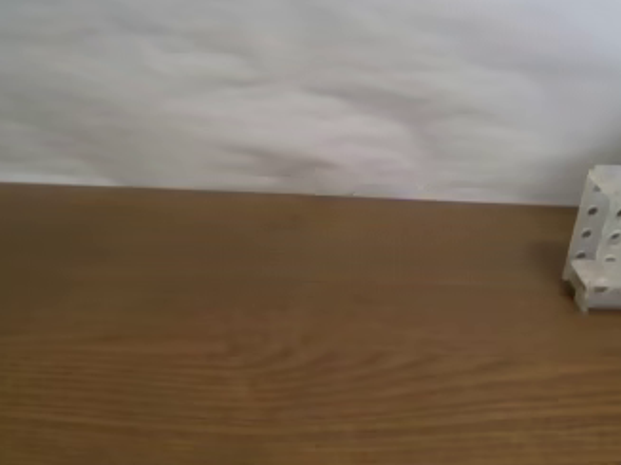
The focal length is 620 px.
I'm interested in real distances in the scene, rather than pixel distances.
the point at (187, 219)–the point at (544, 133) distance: 0.352 m.
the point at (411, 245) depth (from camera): 0.545 m.
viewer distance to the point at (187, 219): 0.587 m.
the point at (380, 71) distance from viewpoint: 0.585 m.
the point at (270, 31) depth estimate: 0.576 m.
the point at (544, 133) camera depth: 0.600 m.
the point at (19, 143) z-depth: 0.645 m.
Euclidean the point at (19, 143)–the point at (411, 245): 0.419 m.
